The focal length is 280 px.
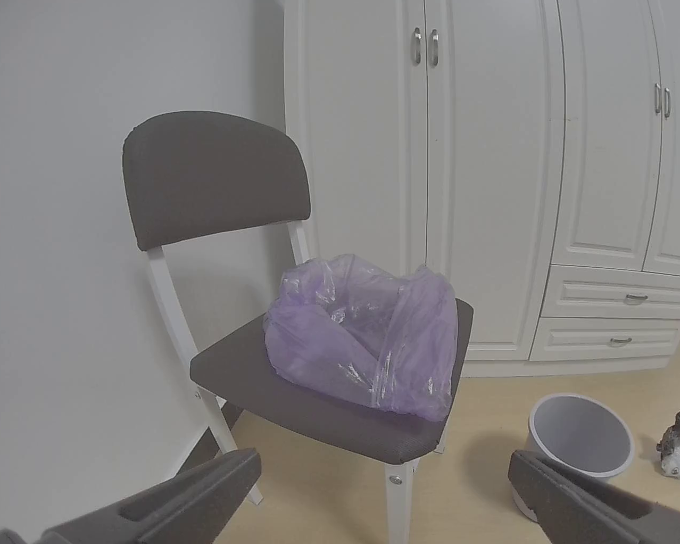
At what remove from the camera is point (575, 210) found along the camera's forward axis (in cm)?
64.7

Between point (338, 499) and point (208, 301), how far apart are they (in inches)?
24.80

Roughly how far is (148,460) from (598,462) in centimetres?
101.4

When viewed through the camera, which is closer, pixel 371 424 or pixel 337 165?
pixel 371 424

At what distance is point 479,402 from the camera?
758 millimetres

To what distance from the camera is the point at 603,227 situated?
0.63 metres

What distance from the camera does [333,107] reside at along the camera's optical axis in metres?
0.73

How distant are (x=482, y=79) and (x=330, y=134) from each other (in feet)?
1.46

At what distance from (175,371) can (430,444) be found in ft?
2.09

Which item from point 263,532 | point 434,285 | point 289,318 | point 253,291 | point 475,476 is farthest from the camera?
point 253,291

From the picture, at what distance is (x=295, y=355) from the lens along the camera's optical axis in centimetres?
28.1

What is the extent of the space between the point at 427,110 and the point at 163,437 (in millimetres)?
1051

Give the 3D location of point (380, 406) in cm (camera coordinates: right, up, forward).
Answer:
(3.3, -11.4, 21.5)

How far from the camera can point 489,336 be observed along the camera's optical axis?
0.82 meters

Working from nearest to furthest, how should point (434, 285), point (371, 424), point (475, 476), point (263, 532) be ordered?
point (371, 424) → point (434, 285) → point (263, 532) → point (475, 476)

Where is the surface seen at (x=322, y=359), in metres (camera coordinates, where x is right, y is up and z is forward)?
(-0.019, -0.086, 0.265)

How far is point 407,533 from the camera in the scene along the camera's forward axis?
0.928ft

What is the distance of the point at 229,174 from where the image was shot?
451 millimetres

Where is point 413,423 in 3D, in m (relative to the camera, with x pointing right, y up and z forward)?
(0.064, -0.137, 0.220)

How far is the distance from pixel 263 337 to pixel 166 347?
13.60 inches

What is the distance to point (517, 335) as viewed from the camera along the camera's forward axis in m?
0.79

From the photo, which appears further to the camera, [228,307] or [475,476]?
[228,307]

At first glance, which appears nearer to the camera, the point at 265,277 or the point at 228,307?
the point at 228,307
